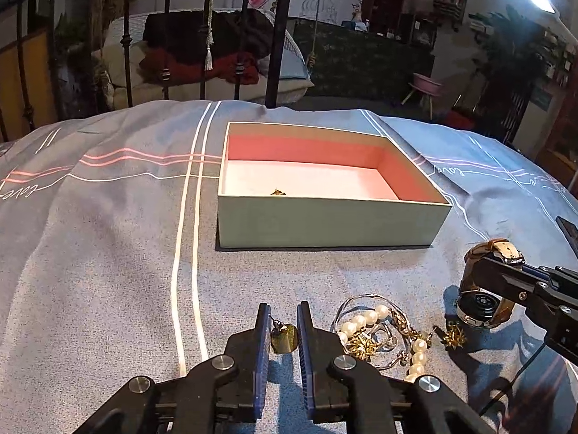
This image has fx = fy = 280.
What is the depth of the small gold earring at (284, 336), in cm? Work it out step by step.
Real size: about 1.4 cm
Edges: (284, 323), (284, 354)
Size in pixels = 354 - 323 = 31 px
Depth = focal length * real size / size in pixels = 280 * 1.4 / 31 = 12.6 cm
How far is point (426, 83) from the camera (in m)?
2.248
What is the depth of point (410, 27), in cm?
213.9
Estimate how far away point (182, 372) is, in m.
0.128
